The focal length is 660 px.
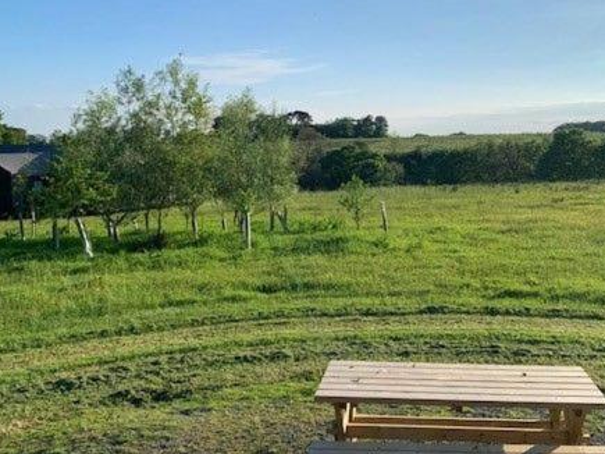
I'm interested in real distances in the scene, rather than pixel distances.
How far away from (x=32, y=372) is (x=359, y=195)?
1336 cm

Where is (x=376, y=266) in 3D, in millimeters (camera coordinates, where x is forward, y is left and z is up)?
(12913, -1447, -770)

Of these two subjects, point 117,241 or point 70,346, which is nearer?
point 70,346

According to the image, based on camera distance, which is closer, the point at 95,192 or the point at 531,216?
the point at 95,192

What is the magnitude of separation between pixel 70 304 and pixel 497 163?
151 ft

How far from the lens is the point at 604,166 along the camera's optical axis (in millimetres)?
51597

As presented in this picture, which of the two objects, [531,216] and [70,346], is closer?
[70,346]

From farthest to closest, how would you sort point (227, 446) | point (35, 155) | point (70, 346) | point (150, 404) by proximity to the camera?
1. point (35, 155)
2. point (70, 346)
3. point (150, 404)
4. point (227, 446)

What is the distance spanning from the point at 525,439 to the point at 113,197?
48.0ft

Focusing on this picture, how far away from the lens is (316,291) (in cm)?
1119

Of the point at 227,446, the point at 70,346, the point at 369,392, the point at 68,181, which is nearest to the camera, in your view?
the point at 369,392

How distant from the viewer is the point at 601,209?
24.2 meters

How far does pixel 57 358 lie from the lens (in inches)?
331

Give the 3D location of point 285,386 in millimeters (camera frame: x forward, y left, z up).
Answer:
(6982, 166, -1645)

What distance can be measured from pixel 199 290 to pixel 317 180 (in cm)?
3724

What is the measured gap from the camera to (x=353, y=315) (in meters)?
9.77

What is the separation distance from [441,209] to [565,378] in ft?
72.9

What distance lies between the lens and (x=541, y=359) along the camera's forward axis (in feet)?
24.7

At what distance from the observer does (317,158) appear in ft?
163

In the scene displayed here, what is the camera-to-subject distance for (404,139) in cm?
7181

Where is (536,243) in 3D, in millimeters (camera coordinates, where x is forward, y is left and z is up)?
(15562, -5601, -386)

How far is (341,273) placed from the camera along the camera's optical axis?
1228 cm

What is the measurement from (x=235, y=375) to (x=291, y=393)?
35.6 inches
